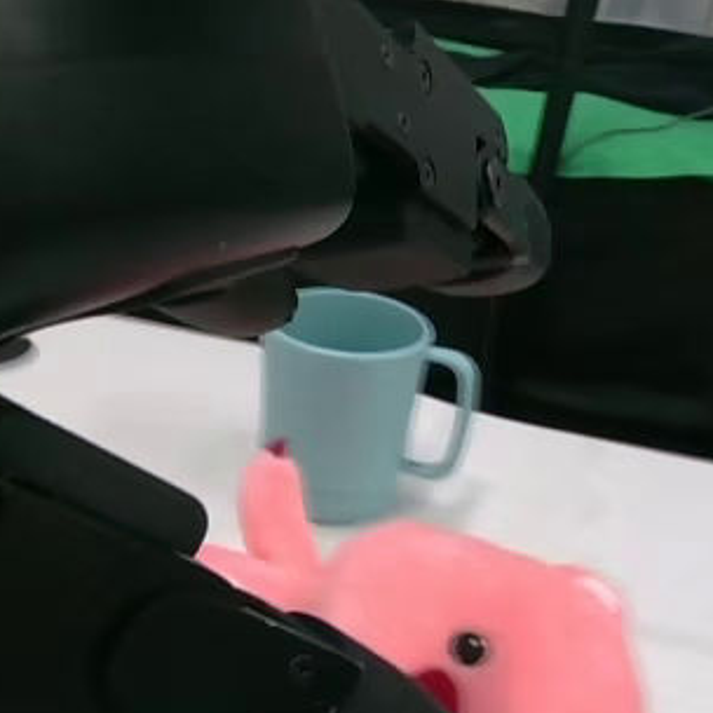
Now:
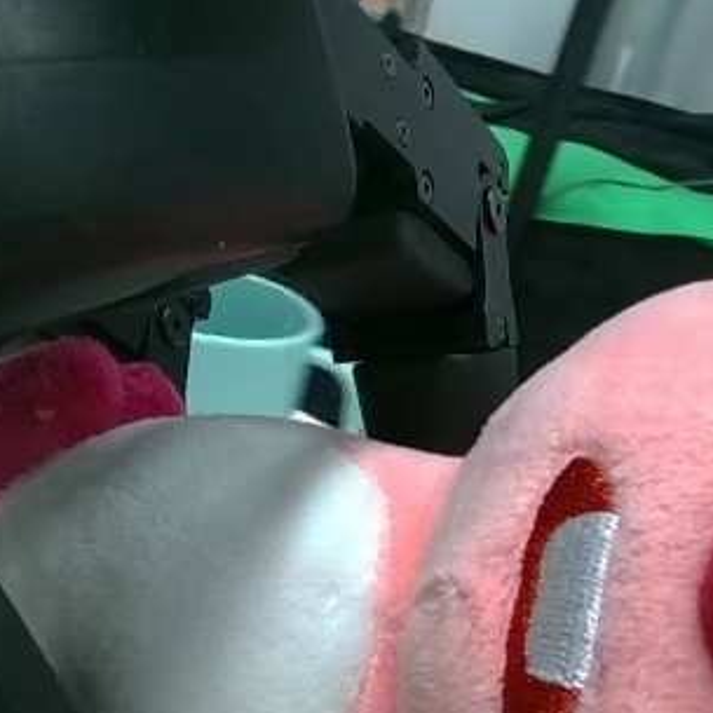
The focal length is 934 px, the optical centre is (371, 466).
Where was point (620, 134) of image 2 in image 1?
[619, 79]
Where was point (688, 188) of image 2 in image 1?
[690, 120]
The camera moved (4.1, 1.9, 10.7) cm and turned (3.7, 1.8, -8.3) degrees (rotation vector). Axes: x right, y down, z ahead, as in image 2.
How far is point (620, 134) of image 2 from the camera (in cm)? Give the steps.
Match in image 1: (619, 79)
Lens distortion: small
With the camera's turn undone = (619, 79) rotated by (-3.7, -1.8, 8.3) degrees = (630, 187)
Disparity in y = 187 - 134 = 53 px
Pixels from centre = 187 - 466 = -279 px
Depth = (focal length * move down - pixels from centre * move ahead) / disparity = (934 * 1.9 - (-279) * 10.7) / 53 = (1774.6 - (-2985.3)) / 53 = 4759.9 / 53 = 89.8 cm
